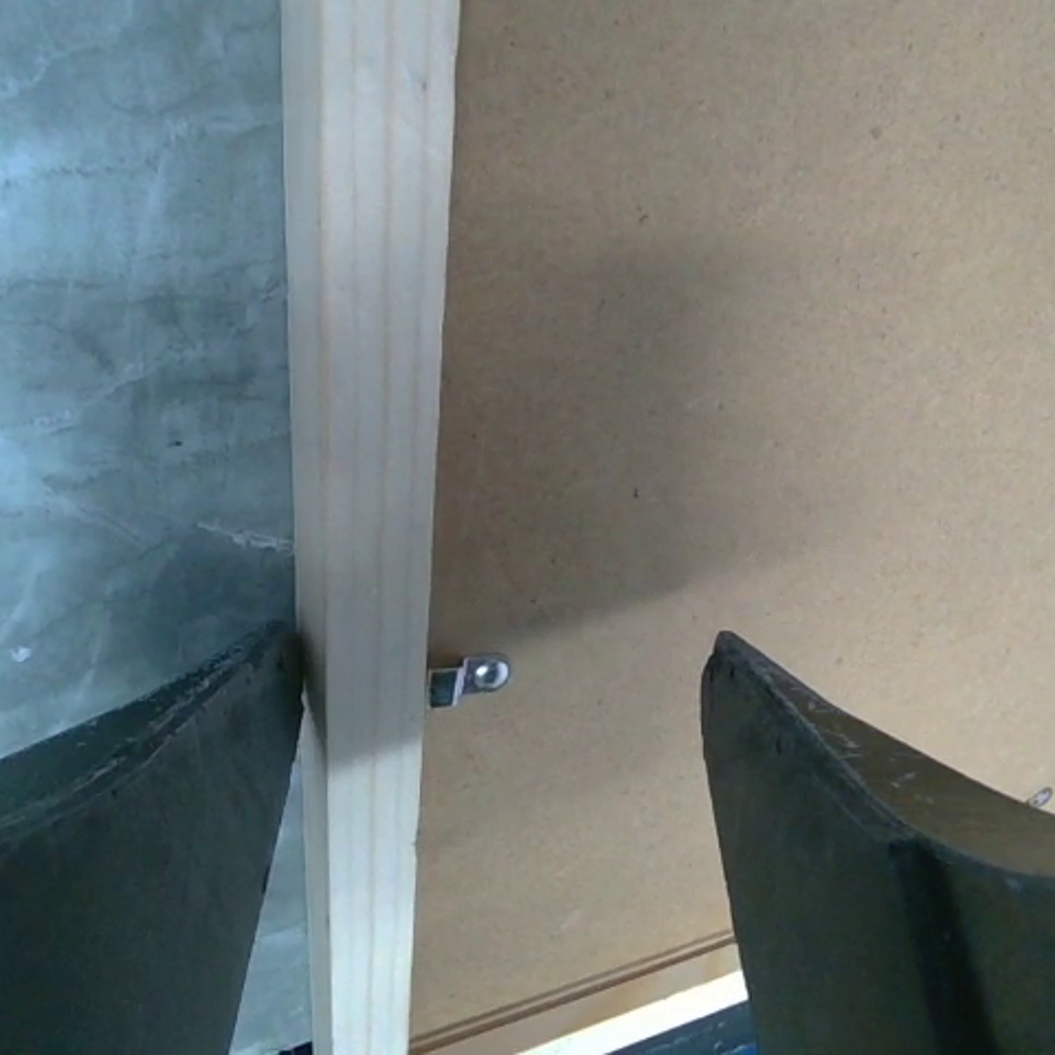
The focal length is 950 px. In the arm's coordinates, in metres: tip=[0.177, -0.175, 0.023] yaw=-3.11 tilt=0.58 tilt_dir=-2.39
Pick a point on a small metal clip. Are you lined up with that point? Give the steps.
Small metal clip: at (469, 678)
Spot straight below the gripper: (475, 610)
Offset right in the image ~ -0.002 m
Offset up in the image ~ -0.013 m
Image right, in the arm's axes = (cos(yaw), sin(yaw)) = (cos(-3.11), sin(-3.11)) = (-1.000, -0.032)
Image up, in the arm's axes = (-sin(yaw), cos(yaw)) = (0.032, -1.000)
Move = offset right * image right + offset up * image up = -0.002 * (-1.000, -0.032) + (-0.013) * (0.032, -1.000) = (0.002, 0.013) m
Goal = tip + move = (0.177, -0.175) + (0.002, 0.013) = (0.179, -0.162) m
Distance to move = sqrt(0.002**2 + 0.013**2) = 0.013 m
Lined up (within 0.02 m)? 0.013 < 0.02, so yes
